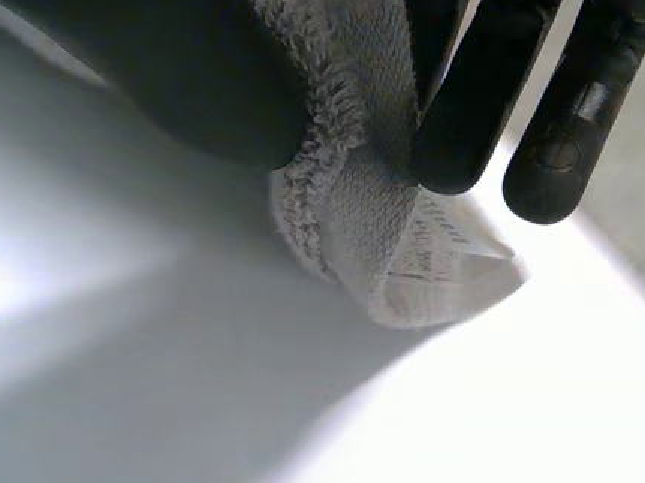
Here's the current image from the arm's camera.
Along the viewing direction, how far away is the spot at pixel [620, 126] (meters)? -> approx. 0.580 m
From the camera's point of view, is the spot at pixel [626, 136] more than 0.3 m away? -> yes
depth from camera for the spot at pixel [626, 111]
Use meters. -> approx. 0.574 m
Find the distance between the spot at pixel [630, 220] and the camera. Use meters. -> approx. 0.599 m
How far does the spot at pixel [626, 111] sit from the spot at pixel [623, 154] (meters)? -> approx. 0.045 m
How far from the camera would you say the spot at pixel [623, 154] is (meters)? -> approx. 0.587 m
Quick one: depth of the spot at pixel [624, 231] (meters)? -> approx. 0.606 m
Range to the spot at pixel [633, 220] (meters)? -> approx. 0.598 m
